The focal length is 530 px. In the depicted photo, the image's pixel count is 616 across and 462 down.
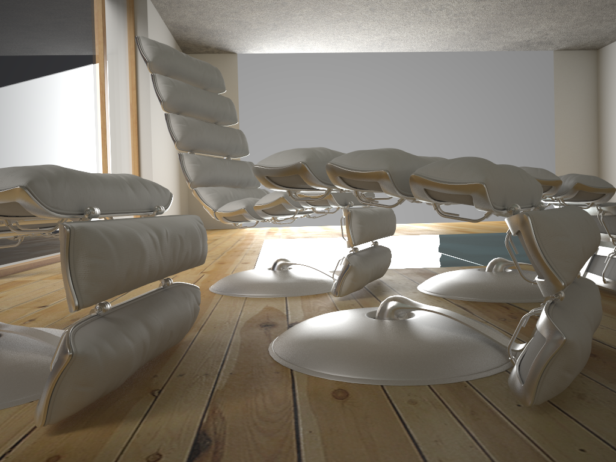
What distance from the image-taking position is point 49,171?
838 mm

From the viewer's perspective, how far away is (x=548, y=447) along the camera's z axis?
0.68m

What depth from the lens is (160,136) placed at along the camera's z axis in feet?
18.9

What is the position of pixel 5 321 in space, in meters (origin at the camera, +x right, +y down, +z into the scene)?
(-0.88, 0.31, 1.55)

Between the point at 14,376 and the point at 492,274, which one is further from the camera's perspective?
the point at 492,274

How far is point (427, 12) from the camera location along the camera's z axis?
602 centimetres

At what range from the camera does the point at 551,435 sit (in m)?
0.72

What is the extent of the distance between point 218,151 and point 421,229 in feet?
13.6

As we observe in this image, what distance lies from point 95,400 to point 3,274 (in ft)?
7.12

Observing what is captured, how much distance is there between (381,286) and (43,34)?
2.62m

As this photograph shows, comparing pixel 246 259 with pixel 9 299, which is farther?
pixel 246 259

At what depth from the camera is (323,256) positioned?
3.22m

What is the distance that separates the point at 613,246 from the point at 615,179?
4.77m

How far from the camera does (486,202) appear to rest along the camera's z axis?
0.83 metres

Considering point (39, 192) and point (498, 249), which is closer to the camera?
point (39, 192)

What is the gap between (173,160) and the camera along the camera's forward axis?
6.47m

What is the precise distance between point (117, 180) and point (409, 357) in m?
0.65

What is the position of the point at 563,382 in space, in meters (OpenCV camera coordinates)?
(0.37, 0.24, 0.78)

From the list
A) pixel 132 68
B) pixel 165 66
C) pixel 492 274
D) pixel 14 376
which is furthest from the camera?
pixel 132 68

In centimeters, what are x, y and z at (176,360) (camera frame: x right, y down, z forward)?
(-27, 30, 111)

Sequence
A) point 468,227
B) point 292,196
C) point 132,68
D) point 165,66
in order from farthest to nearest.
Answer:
point 468,227 > point 132,68 > point 165,66 > point 292,196

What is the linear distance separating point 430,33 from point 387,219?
17.9ft

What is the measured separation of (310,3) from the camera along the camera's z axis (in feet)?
18.6
